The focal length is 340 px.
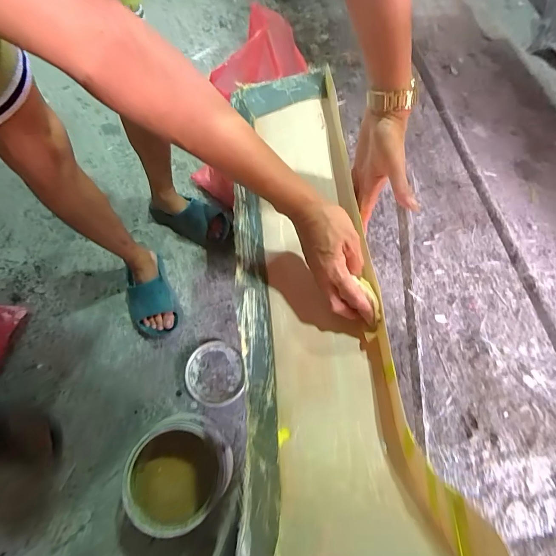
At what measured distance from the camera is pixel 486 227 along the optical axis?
40.82 inches

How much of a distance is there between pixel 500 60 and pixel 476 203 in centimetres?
79.8

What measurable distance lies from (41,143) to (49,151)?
1.4 centimetres

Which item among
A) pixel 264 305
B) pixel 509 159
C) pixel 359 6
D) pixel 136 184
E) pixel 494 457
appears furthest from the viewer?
pixel 509 159

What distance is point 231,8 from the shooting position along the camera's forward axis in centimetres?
158.3

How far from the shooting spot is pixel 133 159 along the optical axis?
1.108m

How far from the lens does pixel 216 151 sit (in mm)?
321

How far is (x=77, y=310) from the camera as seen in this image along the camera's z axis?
0.842 metres

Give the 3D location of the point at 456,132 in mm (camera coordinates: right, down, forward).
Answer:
(507, -414, 956)

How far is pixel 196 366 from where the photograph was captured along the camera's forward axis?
801 millimetres

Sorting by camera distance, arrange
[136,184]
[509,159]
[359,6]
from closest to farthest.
1. [359,6]
2. [136,184]
3. [509,159]

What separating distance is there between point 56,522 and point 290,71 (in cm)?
101.0

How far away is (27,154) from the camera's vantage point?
487mm

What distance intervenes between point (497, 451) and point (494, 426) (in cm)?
5.2

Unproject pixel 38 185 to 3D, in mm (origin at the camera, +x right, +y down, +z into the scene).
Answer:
(-392, -152, 550)

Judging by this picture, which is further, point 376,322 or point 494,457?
point 494,457

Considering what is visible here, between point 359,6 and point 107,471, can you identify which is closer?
point 359,6

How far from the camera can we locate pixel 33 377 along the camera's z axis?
76.1cm

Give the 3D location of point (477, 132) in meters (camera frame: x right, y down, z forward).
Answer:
(0.730, -0.532, 1.233)

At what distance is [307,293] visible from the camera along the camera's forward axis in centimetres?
44.8

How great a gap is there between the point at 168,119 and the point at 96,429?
0.709 m

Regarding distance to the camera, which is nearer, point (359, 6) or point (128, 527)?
point (359, 6)

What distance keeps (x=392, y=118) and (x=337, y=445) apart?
1.206 feet
